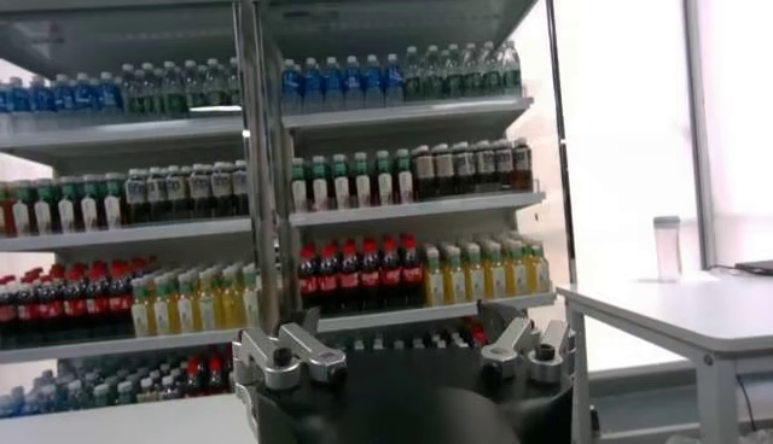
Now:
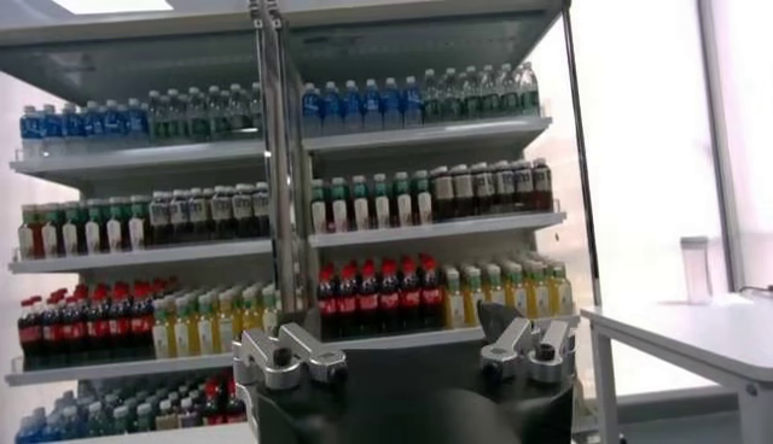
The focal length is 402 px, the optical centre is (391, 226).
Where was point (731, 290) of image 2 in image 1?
[703, 268]
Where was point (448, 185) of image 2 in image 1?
[429, 164]
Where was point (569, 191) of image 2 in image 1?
[548, 171]
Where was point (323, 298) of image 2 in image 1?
[303, 277]
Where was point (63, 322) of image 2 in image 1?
[39, 301]
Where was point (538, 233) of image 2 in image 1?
[518, 213]
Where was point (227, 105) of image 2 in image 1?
[204, 80]
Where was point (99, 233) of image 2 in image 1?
[74, 211]
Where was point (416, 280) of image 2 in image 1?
[396, 259]
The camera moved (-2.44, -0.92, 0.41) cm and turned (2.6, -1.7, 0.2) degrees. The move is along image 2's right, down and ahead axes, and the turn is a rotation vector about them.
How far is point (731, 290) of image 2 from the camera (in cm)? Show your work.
Match in image 1: (703, 268)
Lens distortion: small
Without the rotation = (703, 268) rotated by (-2.6, 1.7, -0.2) degrees = (725, 287)
Disparity in x = 725 − 731 = -6 px, too small to triangulate
Depth ≈ 196.7 cm
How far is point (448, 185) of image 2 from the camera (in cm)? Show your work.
Match in image 1: (429, 164)
Lens distortion: small
Without the rotation = (429, 164) rotated by (-2.6, 1.7, -0.2) degrees = (441, 182)
Disparity in x = 441 − 448 = -7 px, too small to triangulate
Depth ≈ 137.7 cm
